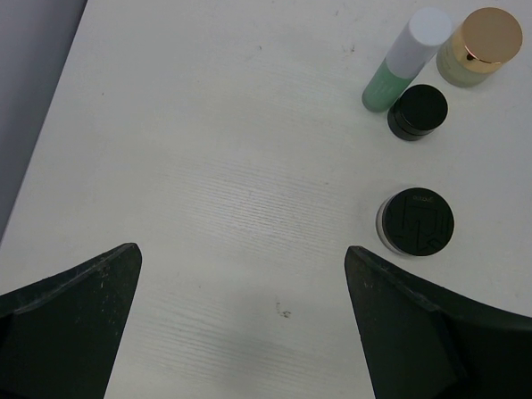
Work out how far left or right the tan jar at (x=477, y=47) is from the claw. (in cm) Use a full sentence. Laterally, the tan jar at (x=477, y=47) lies away from the gripper tips by 20.3 centimeters to the right.
Is the green bottle at (x=402, y=64) to your left, gripper-wise? Yes or no? No
What's the approach distance from the fingertips to the tan jar at (x=477, y=47)? (in cm) Use a full sentence. The remaining forward travel before the fingers are even with the tan jar at (x=477, y=47) is 22.8 centimeters.
How much approach distance remains between the fingertips and the green bottle at (x=402, y=64)? (in cm) Use a full sentence. Along where the gripper points, the separation between its tips and the green bottle at (x=402, y=64) is 17.3 centimeters.
